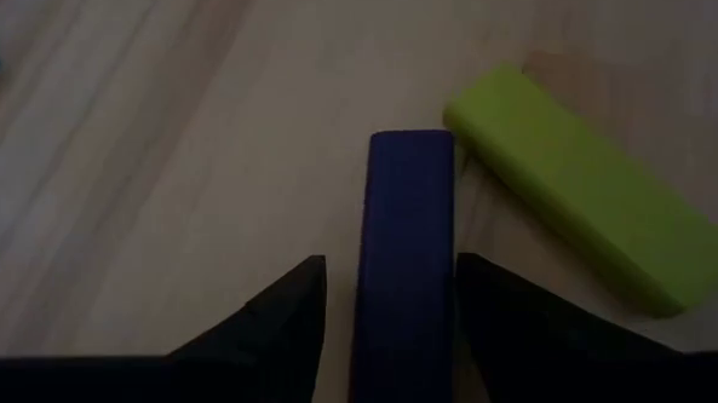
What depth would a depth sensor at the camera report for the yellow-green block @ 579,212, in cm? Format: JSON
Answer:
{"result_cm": 9}
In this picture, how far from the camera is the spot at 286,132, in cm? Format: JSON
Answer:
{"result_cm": 13}
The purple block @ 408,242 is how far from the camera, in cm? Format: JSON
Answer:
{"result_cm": 10}
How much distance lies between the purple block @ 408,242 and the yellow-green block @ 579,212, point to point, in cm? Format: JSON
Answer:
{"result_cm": 4}
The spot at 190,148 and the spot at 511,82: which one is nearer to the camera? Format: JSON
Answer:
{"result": "spot at 511,82"}
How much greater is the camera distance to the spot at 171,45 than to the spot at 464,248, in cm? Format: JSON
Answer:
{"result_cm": 5}
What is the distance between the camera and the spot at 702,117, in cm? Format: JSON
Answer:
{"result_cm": 11}
